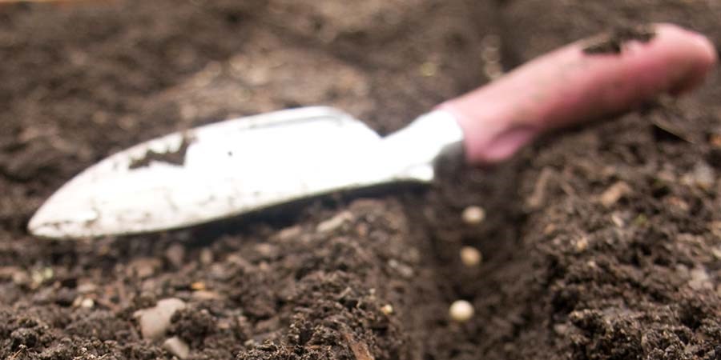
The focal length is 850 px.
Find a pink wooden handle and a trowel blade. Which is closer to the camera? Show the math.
Pink wooden handle: pixel (578, 89), depth ~ 33.7 cm
Trowel blade: pixel (220, 174), depth ~ 30.3 cm
Depths: 30.3 < 33.7
Answer: trowel blade
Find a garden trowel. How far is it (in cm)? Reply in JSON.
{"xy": [355, 150], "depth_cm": 31.7}
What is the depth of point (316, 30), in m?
0.42
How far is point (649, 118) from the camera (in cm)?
34.2
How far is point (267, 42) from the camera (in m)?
0.42
